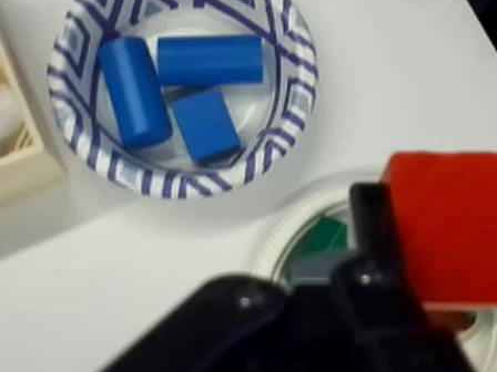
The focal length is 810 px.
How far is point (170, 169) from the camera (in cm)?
45.8
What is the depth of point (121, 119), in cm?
45.9
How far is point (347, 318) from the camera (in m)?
0.115
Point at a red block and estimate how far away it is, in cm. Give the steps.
Location: (466, 196)
Opposite edges: (459, 154), (470, 307)
Apparent span = sqrt((470 - 459)^2 + (307 - 154)^2) = 153 px
Actual span ≈ 2.9 cm
Distance = focal length * actual span / apparent span = 810 * 2.9 / 153 = 15.4 cm
